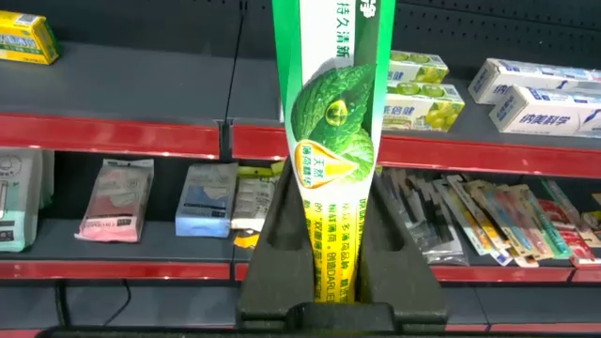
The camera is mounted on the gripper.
What's the camera's distance to the spot at pixel (497, 198)? I need it in inches.
In camera coordinates, the spot at pixel (497, 198) has a depth of 33.8 inches.
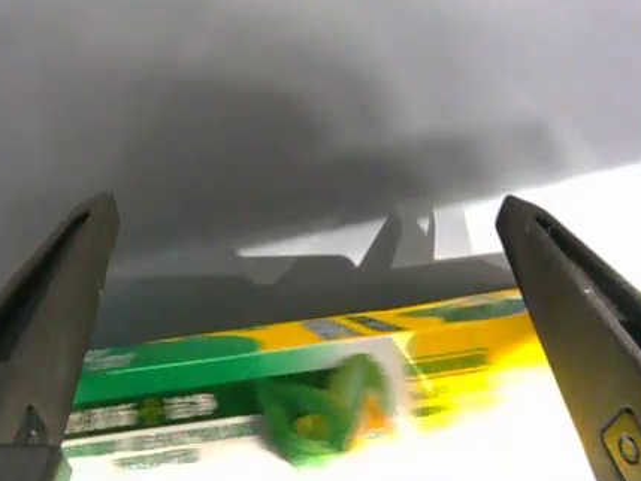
What's the camera's distance to the spot at pixel (604, 45)? I need it in inches.
In camera coordinates, the spot at pixel (604, 45) has a depth of 6.7 inches.
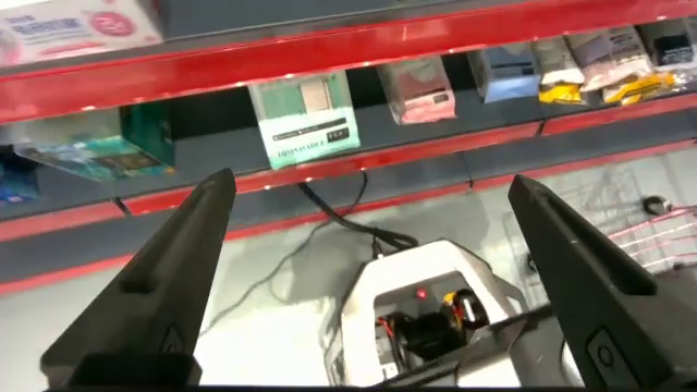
What's the camera's distance to the spot at pixel (399, 286)? I need it in inches.
In camera coordinates, the spot at pixel (399, 286) has a depth of 37.5 inches.
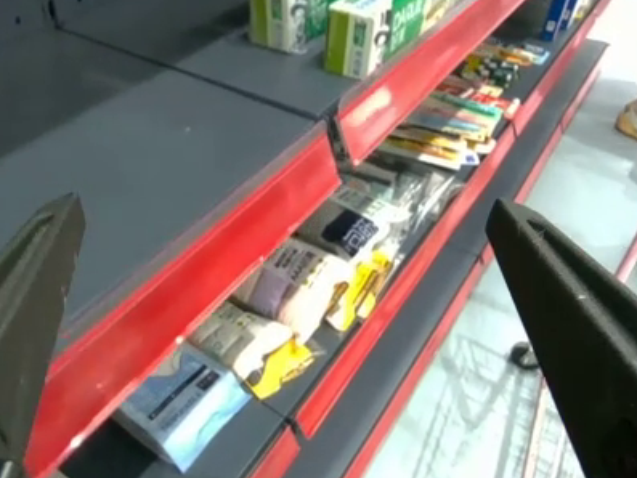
What's the camera's distance to the shelf near (172, 149)? I need it in inches.
In camera coordinates, the shelf near (172, 149) has a depth of 12.9 inches.
